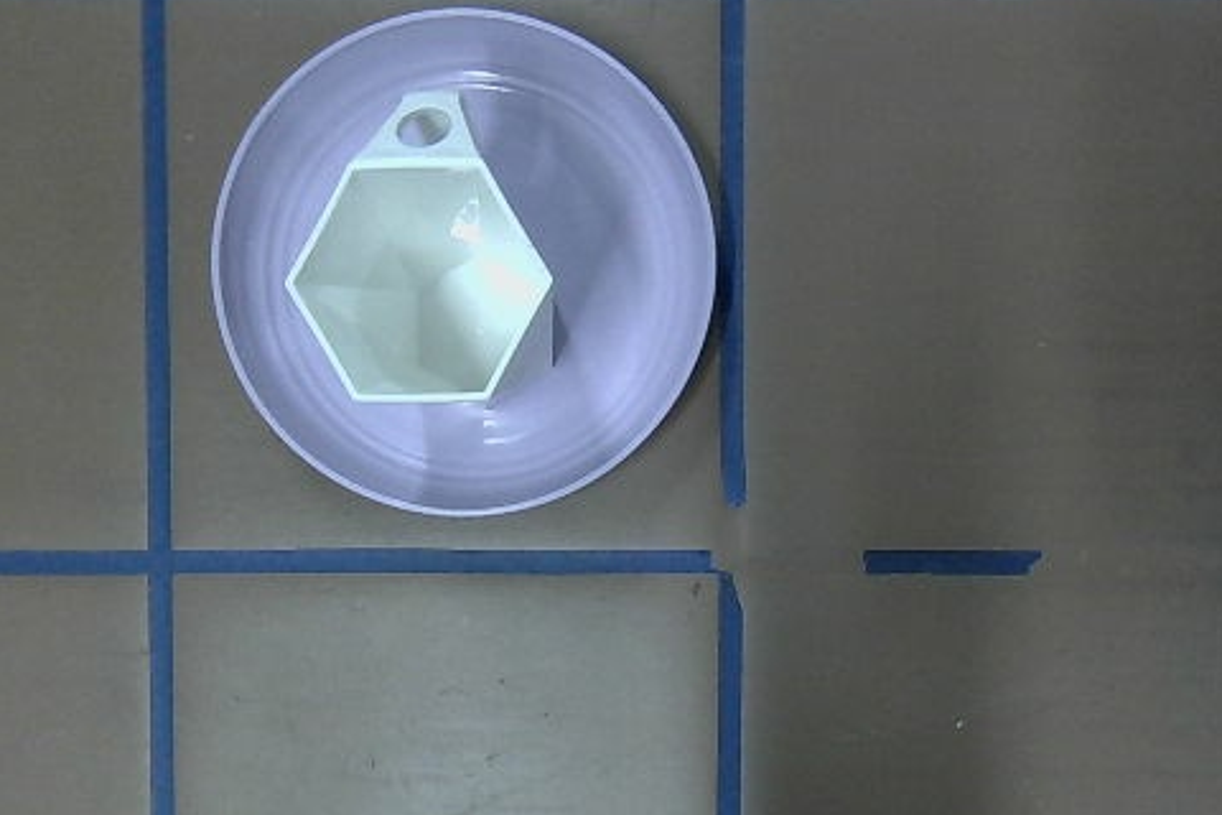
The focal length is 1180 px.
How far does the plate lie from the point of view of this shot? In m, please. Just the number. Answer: 0.486
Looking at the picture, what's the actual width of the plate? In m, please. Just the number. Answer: 0.200
